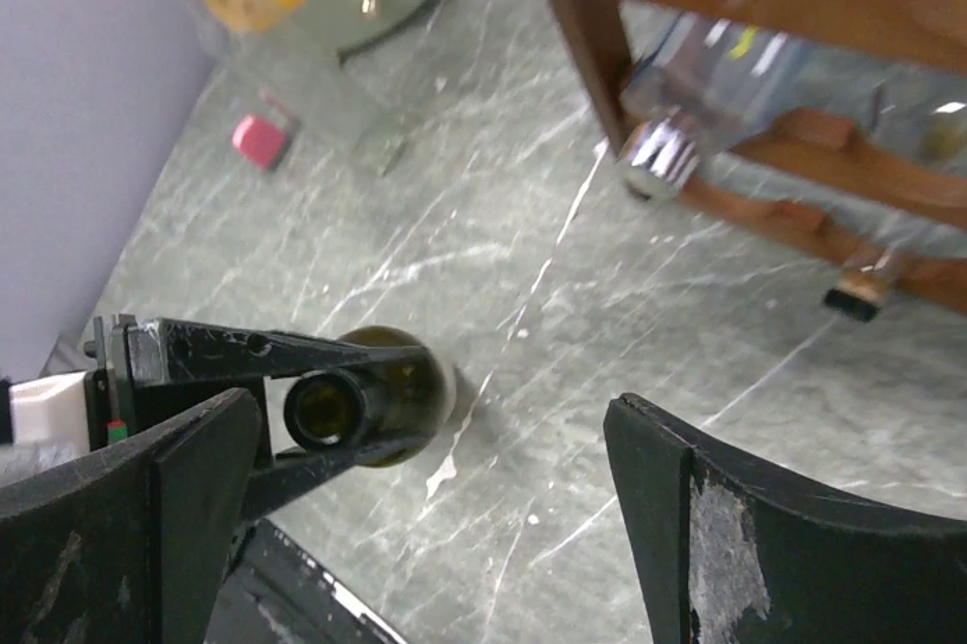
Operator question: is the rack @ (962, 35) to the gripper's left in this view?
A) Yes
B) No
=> B) No
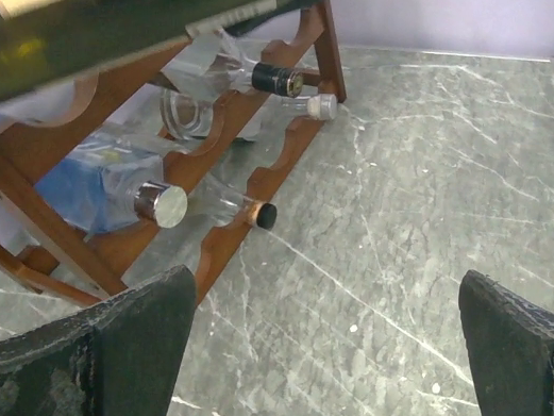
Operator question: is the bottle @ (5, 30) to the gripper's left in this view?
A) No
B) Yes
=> B) Yes
